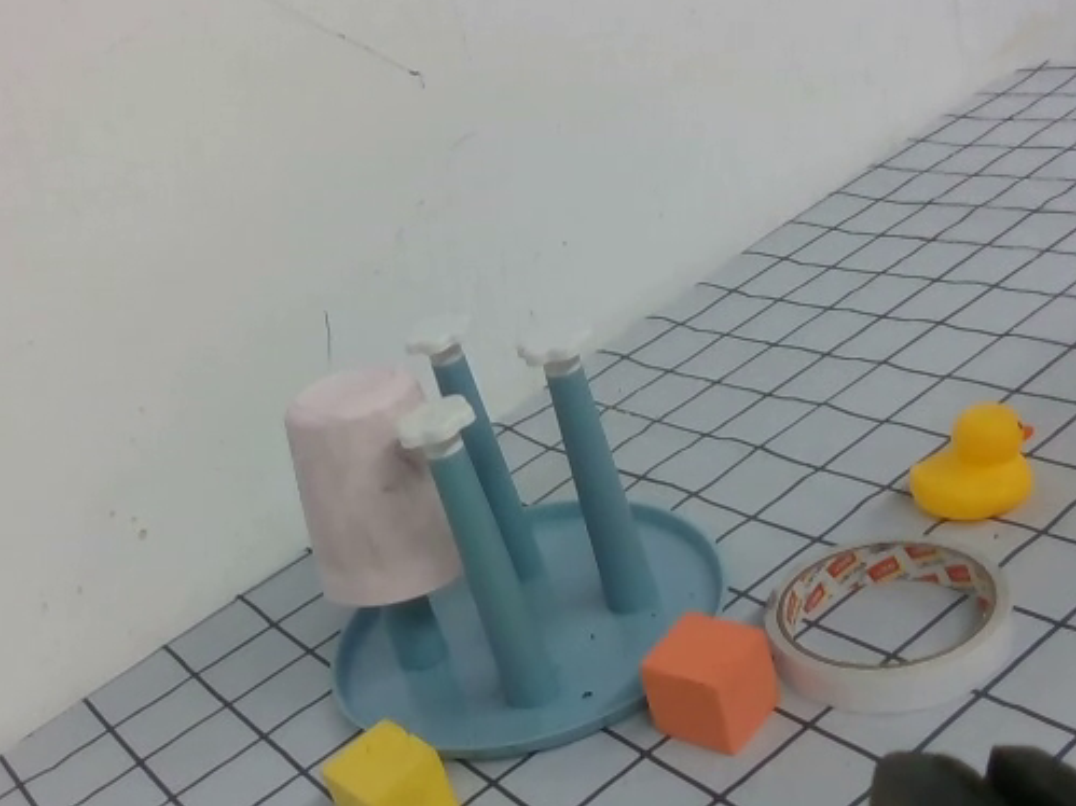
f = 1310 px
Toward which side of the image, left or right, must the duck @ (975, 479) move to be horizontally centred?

Left

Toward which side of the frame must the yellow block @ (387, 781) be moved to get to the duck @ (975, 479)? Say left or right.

Right

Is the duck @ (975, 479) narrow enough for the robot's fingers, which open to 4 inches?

Yes

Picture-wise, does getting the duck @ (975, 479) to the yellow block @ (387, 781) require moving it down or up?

Down

